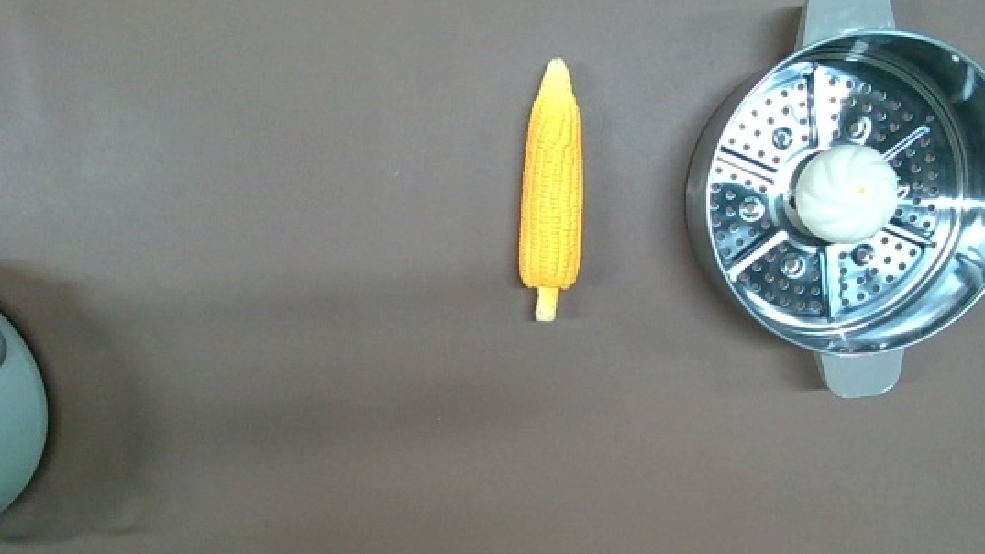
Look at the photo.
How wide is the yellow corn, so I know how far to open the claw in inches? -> 1.8 inches
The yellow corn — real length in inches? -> 8.1 inches
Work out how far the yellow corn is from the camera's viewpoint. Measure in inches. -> 21.7 inches
